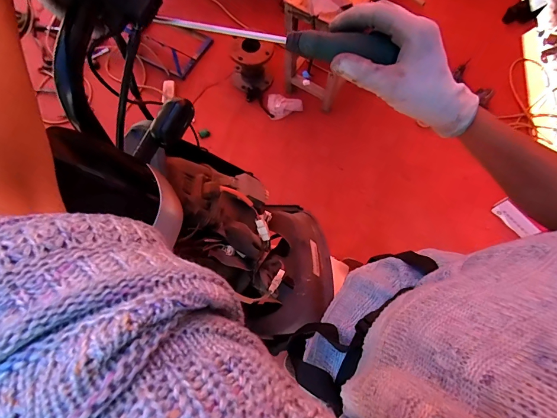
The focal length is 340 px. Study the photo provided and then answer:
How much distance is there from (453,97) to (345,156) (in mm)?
1183

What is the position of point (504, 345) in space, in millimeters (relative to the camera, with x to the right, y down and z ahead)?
(103, 62, 154)

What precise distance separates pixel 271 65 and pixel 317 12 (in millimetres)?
444

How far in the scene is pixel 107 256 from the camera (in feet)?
0.317

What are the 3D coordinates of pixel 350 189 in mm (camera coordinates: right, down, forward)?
(315, -84, 1467)

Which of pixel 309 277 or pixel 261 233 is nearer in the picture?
pixel 261 233

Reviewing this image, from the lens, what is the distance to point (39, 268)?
8.7cm

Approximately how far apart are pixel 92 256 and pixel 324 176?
1.437m

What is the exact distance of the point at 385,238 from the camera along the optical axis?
141.8 cm

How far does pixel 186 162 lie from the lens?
0.546 metres

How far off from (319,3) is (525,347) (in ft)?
4.103

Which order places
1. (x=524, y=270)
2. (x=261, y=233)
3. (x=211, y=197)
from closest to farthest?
1. (x=524, y=270)
2. (x=211, y=197)
3. (x=261, y=233)

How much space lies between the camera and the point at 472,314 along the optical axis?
0.183m

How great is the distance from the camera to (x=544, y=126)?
1.513m

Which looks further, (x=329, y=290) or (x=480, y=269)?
(x=329, y=290)

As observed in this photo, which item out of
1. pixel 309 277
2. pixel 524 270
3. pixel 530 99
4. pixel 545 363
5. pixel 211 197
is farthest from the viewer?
pixel 530 99

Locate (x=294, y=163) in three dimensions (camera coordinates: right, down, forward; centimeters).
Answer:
(7.3, -20.6, 153.0)

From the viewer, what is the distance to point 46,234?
9.5 centimetres

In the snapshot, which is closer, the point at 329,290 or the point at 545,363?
the point at 545,363

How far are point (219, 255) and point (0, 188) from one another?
17.02 inches

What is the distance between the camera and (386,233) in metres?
1.416

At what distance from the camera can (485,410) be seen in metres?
0.131

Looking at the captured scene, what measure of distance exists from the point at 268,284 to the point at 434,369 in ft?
1.546
